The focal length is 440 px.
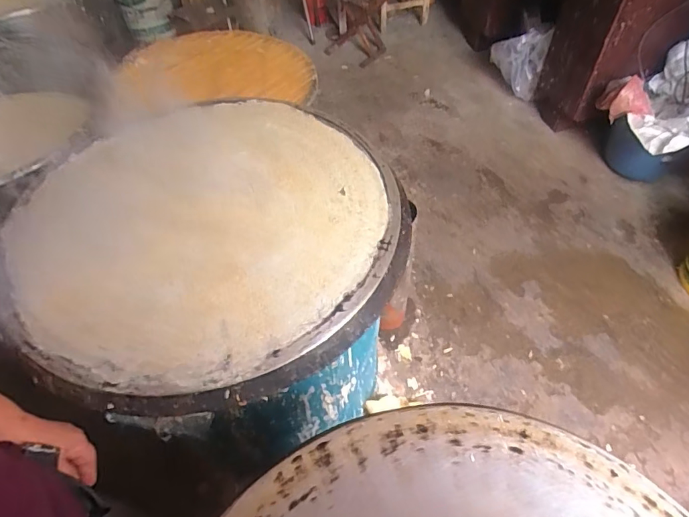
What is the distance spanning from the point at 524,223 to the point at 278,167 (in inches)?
45.44

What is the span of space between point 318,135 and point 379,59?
5.626ft

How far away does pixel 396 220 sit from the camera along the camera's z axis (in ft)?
2.411

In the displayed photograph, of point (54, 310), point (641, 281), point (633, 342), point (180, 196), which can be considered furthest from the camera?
point (641, 281)

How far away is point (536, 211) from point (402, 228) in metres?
1.146

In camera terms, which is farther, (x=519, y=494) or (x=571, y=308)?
(x=571, y=308)

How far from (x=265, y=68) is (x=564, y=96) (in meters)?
1.261

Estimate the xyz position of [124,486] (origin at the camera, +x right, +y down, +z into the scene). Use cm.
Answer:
(-50.1, 52.4, 107.1)

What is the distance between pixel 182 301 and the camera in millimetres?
657

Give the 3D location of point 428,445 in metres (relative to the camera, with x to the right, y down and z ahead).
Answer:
(0.098, 0.214, 0.500)

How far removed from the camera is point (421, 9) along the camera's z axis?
253.5cm

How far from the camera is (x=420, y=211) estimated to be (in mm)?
1696

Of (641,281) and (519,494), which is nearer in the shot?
(519,494)

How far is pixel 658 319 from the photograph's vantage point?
54.47 inches

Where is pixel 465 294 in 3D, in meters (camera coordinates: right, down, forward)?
(0.420, 0.123, 1.484)

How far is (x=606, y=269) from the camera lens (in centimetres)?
150.8

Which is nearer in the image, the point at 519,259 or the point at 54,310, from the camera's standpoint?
the point at 54,310

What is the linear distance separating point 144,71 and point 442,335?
4.068ft

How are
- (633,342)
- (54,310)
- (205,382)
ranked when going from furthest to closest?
(633,342) → (54,310) → (205,382)

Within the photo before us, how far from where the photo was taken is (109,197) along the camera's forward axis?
0.767m

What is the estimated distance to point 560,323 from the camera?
54.78 inches

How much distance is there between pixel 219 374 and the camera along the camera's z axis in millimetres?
592

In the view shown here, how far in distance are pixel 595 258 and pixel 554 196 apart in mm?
303
